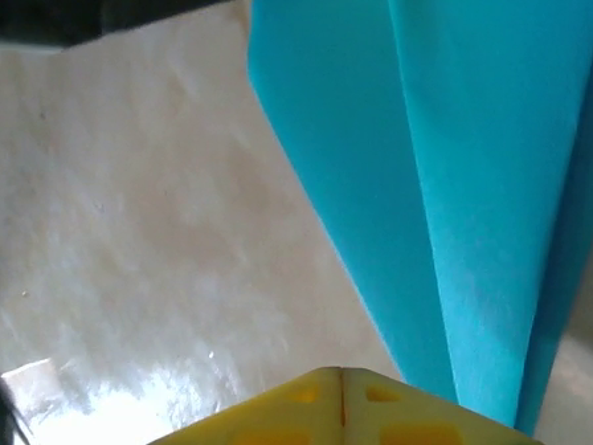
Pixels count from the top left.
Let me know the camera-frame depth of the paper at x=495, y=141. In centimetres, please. Approximately 10.4 cm
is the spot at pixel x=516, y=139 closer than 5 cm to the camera No
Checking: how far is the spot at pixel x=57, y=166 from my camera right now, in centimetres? Approximately 24.0 cm
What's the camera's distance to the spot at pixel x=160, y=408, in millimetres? Approximately 219 mm
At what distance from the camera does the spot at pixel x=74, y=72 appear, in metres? Approximately 0.215 m
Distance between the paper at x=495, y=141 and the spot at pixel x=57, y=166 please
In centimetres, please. Approximately 20.1 cm
